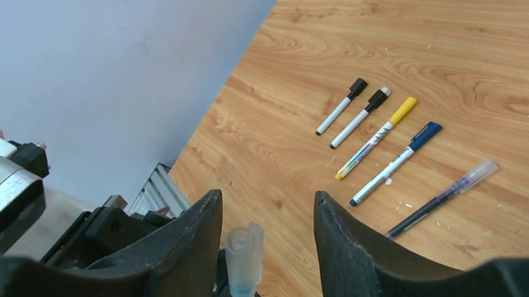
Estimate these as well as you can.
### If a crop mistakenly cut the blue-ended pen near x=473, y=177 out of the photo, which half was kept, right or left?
left

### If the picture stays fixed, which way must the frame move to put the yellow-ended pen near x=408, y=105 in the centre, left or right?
right

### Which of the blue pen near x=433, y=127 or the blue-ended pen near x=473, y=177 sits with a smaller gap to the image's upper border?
the blue pen

